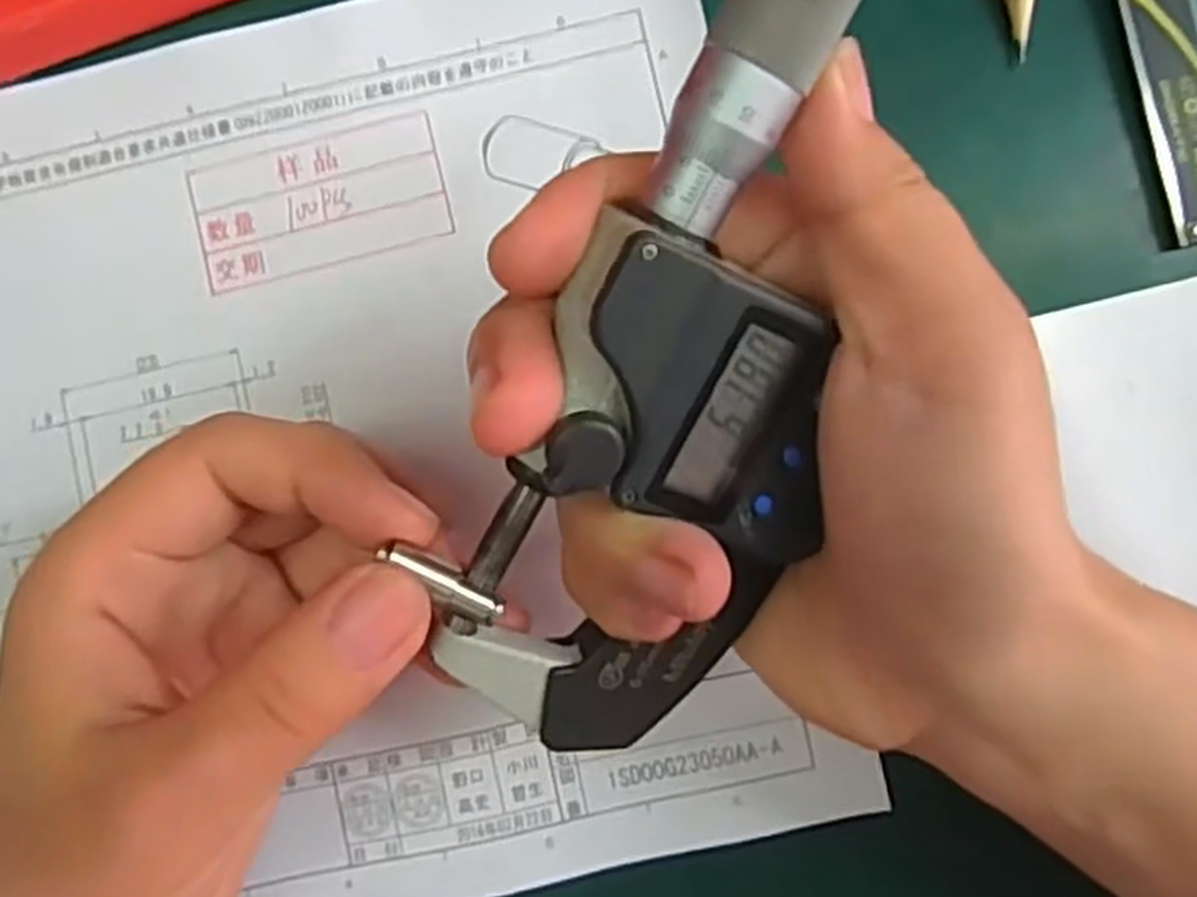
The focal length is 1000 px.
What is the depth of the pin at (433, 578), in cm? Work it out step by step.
Endpoints: (386, 545), (494, 625)
Real span: about 2.3 cm
Span in pixels = sqrt((494 - 386)^2 + (625 - 545)^2) = 134 px
Distance from the camera = focal length * real span / span in pixels = 1000 * 2.3 / 134 = 17.2 cm
